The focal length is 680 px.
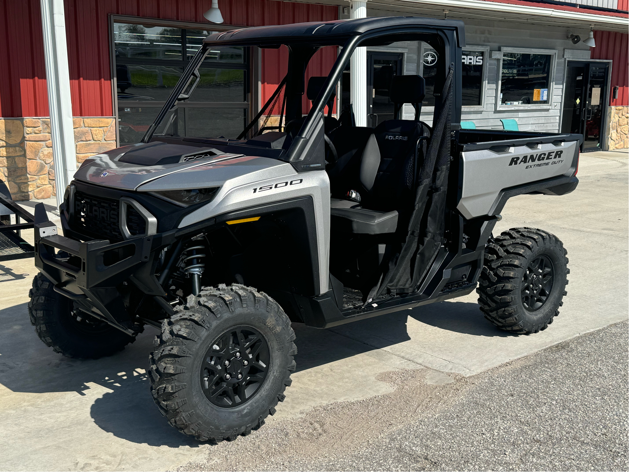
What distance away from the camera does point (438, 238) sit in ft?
14.8

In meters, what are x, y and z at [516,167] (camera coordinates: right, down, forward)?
(1.44, -0.49, 4.87)

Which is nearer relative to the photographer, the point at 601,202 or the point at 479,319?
the point at 479,319

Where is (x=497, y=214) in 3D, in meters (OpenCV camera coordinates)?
(1.30, -0.16, 4.88)

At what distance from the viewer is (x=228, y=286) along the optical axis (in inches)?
156

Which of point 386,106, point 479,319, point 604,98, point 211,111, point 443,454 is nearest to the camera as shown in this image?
point 443,454

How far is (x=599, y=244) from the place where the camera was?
8039 millimetres

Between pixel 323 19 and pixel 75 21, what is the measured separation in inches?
183

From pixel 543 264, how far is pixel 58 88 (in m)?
6.39

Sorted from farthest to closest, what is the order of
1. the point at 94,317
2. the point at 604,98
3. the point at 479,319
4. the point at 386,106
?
the point at 604,98, the point at 386,106, the point at 479,319, the point at 94,317

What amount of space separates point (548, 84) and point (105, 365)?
628 inches

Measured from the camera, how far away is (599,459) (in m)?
3.41

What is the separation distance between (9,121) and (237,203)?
748 centimetres

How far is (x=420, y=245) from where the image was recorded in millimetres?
4441

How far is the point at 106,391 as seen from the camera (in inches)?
164

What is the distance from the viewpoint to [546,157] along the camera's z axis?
16.8 feet

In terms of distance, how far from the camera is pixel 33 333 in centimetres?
505

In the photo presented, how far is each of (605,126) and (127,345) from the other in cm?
1794

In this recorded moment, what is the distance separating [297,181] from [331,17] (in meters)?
9.81

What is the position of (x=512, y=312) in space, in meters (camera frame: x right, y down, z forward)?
(1.44, 0.55, 4.96)

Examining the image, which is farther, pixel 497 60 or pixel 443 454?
pixel 497 60

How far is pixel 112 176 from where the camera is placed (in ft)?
12.1

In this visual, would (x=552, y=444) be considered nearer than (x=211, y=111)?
Yes
